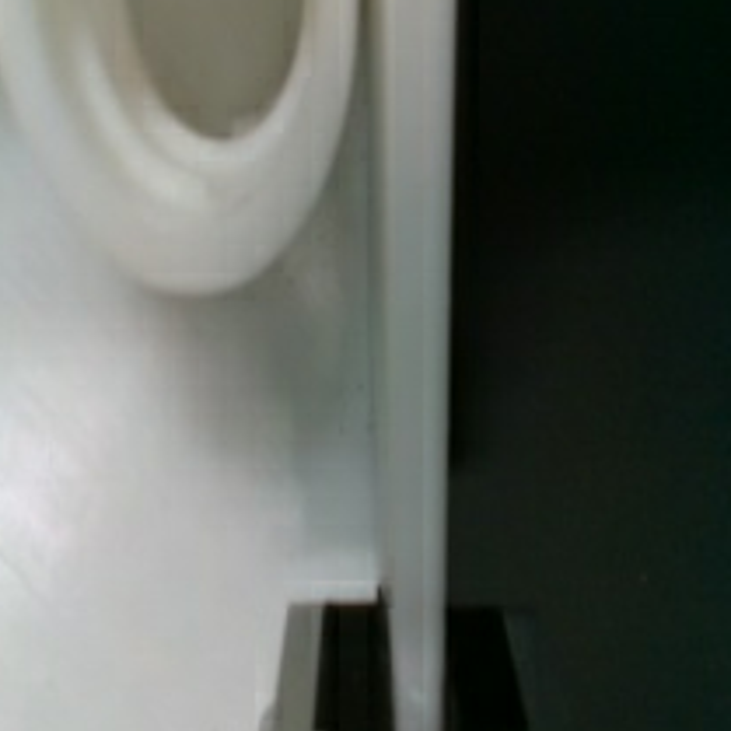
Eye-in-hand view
Which is farther out, point (578, 183) or point (201, 494)?

point (201, 494)

Could you tell me how far apart point (645, 557) and point (715, 29) really are? A rough figure will do. Say it as you would aloud.

two inches

Camera-wise, point (491, 5) or point (645, 557), which is closer?

point (491, 5)

camera to point (599, 169) distance pls
A rough figure will do. Say it as you would aloud.

three inches

What is the depth value of point (715, 29)? A rough figure will do. Say it as you would aloud.

three inches

Along the viewing direction, how far away is point (190, 431)? A rough figure will do. Say it as you would aloud.

three inches

